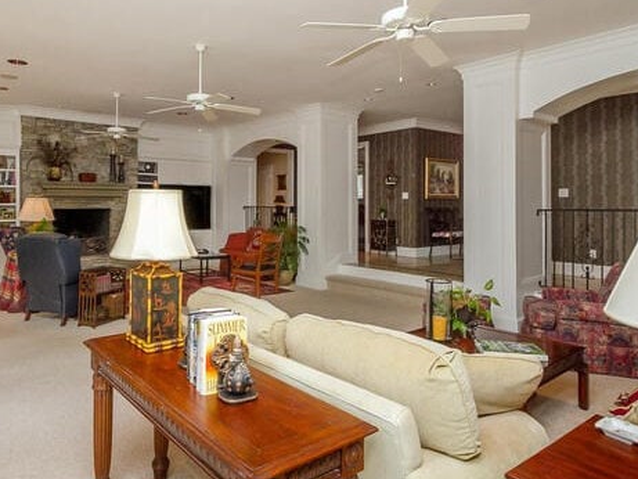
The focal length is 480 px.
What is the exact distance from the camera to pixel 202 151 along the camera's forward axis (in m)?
9.64

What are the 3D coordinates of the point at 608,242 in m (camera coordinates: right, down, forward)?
(3.92, 0.05, 6.93)

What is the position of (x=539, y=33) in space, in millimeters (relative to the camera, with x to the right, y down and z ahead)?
(2001, -1886, 4623)

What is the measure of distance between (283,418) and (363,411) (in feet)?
0.78

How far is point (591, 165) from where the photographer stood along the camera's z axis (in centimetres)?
711

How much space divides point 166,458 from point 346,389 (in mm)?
1234

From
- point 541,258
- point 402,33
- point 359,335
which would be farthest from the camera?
point 541,258

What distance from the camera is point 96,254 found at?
26.7 feet

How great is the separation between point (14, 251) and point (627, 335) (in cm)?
623

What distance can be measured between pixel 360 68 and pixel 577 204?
3.94 m

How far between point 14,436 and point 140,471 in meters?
0.88

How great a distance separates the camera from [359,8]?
3868 mm

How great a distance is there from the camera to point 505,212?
5299 mm

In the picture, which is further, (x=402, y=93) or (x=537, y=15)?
(x=402, y=93)

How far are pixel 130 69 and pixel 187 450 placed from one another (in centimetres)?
518

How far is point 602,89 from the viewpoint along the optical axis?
520 cm

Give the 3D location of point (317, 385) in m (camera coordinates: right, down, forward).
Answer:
(-0.01, 0.45, 1.47)

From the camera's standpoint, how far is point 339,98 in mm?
7086

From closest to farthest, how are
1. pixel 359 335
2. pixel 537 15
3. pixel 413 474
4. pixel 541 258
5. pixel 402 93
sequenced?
pixel 413 474, pixel 359 335, pixel 537 15, pixel 541 258, pixel 402 93

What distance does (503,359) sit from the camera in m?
1.78

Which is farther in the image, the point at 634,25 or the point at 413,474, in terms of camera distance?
the point at 634,25

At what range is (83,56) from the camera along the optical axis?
488 cm

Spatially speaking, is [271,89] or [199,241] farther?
[199,241]
